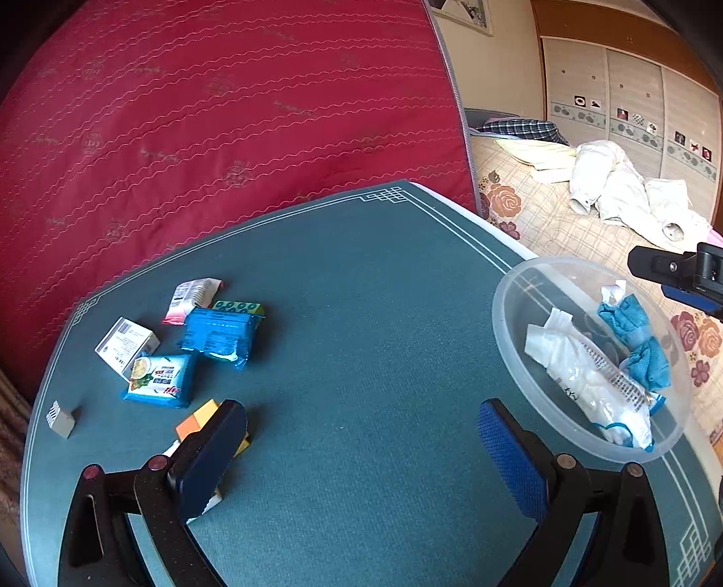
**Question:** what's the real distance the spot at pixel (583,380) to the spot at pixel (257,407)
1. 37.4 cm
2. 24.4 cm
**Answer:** 2. 24.4 cm

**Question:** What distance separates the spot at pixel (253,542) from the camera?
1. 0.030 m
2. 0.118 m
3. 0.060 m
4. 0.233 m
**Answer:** 2. 0.118 m

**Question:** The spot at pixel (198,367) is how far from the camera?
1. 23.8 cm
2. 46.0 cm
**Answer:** 1. 23.8 cm

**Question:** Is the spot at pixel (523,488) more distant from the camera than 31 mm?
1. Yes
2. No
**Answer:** 1. Yes

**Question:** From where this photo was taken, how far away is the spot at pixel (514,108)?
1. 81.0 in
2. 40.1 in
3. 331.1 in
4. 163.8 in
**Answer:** 1. 81.0 in

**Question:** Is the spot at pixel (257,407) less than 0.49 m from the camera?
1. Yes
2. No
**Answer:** 1. Yes

